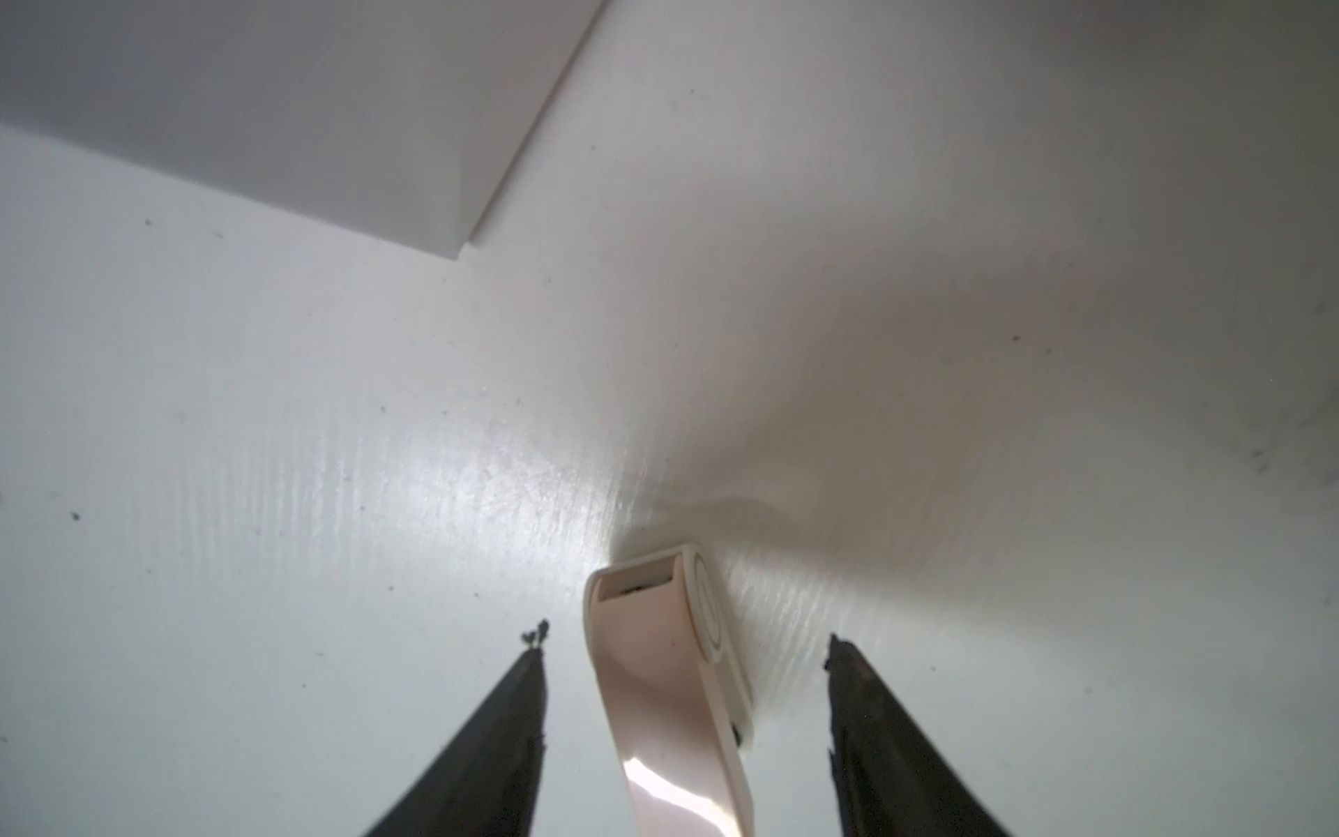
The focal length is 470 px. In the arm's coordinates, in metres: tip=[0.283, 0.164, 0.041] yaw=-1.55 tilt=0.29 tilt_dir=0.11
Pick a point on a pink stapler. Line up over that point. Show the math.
Pink stapler: at (653, 652)
Going straight down, the gripper lands at: (683, 660)
Error right in the picture: about -0.007 m
Error up in the picture: about 0.001 m
Picture right, in the arm's axes = (cos(yaw), sin(yaw)) = (cos(-1.55), sin(-1.55)) = (0.021, -1.000)
Picture up, in the arm's axes = (-sin(yaw), cos(yaw)) = (1.000, 0.021)
Move = error right * picture right + error up * picture up = -0.007 * (0.021, -1.000) + 0.001 * (1.000, 0.021) = (0.001, 0.007) m
Target = tip + move = (0.283, 0.164) + (0.001, 0.007) = (0.284, 0.171) m
Length of the move = sqrt(0.001^2 + 0.007^2) = 0.007 m
Already lined up (within 0.02 m)? 0.007 < 0.02, so yes
